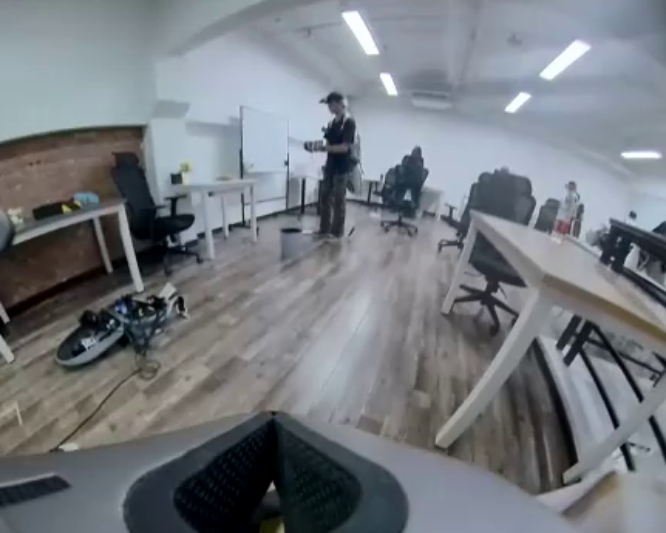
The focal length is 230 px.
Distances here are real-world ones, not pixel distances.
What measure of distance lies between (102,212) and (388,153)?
648.1 centimetres

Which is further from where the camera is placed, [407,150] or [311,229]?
[407,150]

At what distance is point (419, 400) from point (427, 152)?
20.554 feet

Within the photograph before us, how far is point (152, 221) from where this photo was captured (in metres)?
1.70

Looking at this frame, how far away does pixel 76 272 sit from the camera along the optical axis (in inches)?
54.10

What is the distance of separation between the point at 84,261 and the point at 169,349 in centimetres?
160.2

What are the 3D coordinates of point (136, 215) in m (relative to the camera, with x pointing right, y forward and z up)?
(-1.661, 1.573, 0.509)

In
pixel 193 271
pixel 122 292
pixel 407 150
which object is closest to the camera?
pixel 122 292

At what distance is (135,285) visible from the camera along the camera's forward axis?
4.720 ft

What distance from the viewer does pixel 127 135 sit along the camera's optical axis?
160.4 cm

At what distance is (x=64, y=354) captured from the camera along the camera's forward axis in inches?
26.52

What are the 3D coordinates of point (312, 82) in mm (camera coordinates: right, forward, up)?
(-232, 4401, 3903)

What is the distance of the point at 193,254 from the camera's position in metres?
2.10

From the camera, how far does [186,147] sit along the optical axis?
2176 mm

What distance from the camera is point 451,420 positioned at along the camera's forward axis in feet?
2.49

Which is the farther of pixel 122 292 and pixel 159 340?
pixel 122 292

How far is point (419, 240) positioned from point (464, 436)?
10.667 ft

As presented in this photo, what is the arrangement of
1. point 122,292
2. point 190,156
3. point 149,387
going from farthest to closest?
point 190,156, point 122,292, point 149,387

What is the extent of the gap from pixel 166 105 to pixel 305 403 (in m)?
2.77

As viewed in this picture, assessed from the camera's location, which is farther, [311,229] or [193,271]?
[311,229]

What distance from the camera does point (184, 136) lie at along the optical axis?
211.6 centimetres

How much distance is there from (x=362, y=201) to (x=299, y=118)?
320.1 cm

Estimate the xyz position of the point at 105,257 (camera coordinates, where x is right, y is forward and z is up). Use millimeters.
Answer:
(-2186, 1619, 170)
